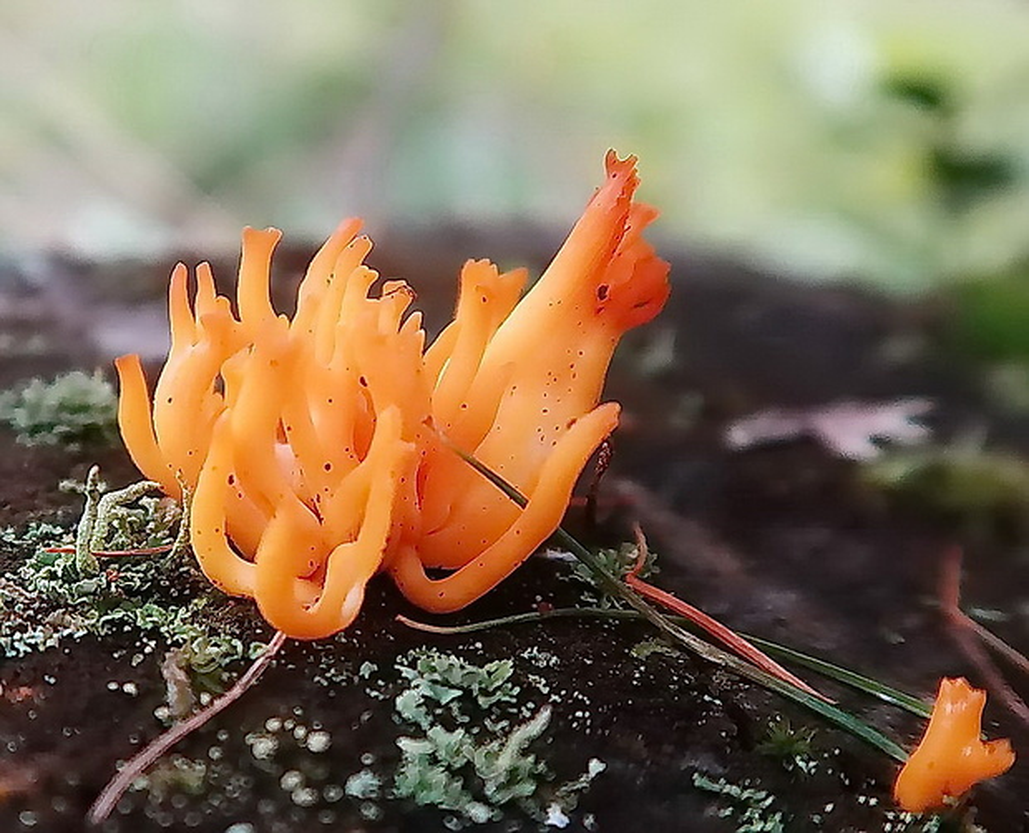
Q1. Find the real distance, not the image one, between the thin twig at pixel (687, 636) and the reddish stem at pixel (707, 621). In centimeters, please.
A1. 0.5 centimeters.

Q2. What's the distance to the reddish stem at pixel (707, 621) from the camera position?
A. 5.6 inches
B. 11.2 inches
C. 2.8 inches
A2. A.

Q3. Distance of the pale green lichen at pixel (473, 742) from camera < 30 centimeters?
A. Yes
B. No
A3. A.

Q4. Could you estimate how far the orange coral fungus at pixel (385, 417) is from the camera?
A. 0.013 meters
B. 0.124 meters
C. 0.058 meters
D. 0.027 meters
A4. B.

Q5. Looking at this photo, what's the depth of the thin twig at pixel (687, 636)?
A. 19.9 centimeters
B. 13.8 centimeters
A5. B.

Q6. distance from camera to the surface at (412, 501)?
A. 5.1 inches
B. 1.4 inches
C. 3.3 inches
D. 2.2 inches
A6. A.

